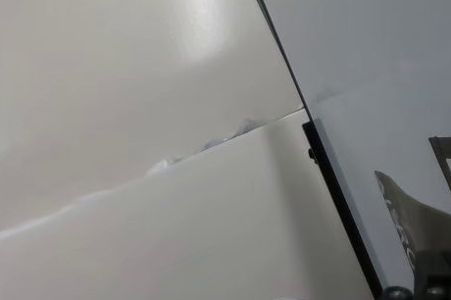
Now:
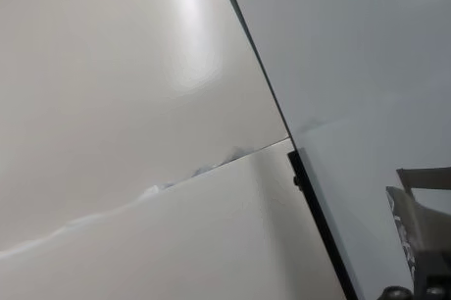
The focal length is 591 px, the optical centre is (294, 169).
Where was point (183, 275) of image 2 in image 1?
[195, 252]
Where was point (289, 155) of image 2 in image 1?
[304, 126]
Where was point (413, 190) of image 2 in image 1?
[448, 161]
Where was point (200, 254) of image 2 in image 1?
[212, 231]
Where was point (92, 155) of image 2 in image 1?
[99, 129]
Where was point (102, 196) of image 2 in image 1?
[110, 171]
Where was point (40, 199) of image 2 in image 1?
[47, 175]
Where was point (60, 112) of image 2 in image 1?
[65, 84]
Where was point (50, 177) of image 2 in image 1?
[56, 152]
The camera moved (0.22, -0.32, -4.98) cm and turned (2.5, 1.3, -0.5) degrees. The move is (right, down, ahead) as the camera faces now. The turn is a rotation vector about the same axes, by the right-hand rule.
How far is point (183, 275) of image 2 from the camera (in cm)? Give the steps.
Match in image 1: (195, 252)
Lens distortion: small
Corrected for the turn = (195, 252) rotated by (-2.5, -1.3, 0.5) degrees = (180, 278)
Shift in x = 180 - 183 = -3 px, too small to triangulate
Depth ≈ 110.7 cm
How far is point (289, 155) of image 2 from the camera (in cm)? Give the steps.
Match in image 1: (304, 126)
Lens distortion: small
Corrected for the turn = (304, 126) rotated by (-2.5, -1.3, 0.5) degrees = (291, 152)
Shift in y = 152 - 155 = -3 px, too small to triangulate
Depth ≈ 95.0 cm
